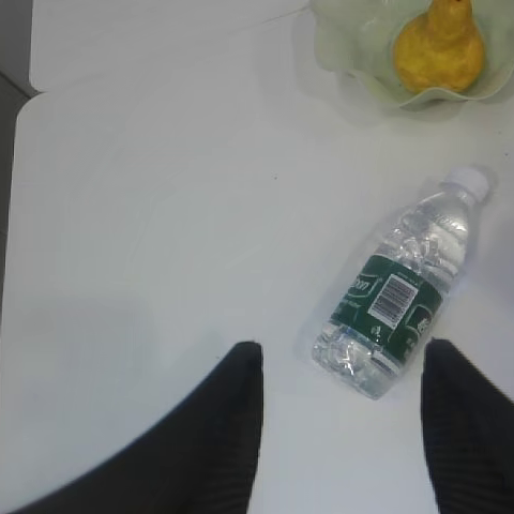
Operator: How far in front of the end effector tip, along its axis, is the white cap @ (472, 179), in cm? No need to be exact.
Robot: around 27 centimetres
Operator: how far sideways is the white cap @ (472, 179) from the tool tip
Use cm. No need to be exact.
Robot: right by 10 centimetres
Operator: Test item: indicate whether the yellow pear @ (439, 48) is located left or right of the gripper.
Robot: right
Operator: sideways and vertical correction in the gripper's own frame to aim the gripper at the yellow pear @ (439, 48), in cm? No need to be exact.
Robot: right by 8 centimetres / up by 6 centimetres
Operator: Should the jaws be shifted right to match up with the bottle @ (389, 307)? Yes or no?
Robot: yes
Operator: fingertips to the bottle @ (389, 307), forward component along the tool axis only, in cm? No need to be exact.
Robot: around 20 centimetres
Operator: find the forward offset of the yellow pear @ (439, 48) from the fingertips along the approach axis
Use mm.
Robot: around 342 millimetres
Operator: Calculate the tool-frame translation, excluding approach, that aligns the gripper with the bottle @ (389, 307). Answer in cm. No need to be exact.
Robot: right by 3 centimetres / down by 9 centimetres
